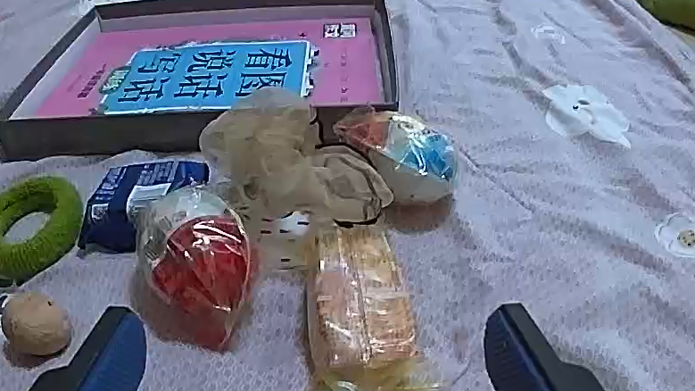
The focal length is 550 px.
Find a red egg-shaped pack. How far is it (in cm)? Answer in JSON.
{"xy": [195, 263], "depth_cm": 21.5}
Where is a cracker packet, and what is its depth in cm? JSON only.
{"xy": [360, 312], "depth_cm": 21.5}
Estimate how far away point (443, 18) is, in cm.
53.9
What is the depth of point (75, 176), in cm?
34.9
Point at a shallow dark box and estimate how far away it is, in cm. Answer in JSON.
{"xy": [182, 134], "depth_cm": 36.1}
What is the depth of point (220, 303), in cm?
21.6
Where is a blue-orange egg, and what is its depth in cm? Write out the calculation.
Location: (405, 152)
Opposite edges: (374, 113), (443, 198)
Size in pixels = √((443 − 374)² + (198 − 113)²) = 109 px
Real size ≈ 6.3 cm
Depth = focal length × real size / size in pixels = 550 × 6.3 / 109 = 31.8 cm
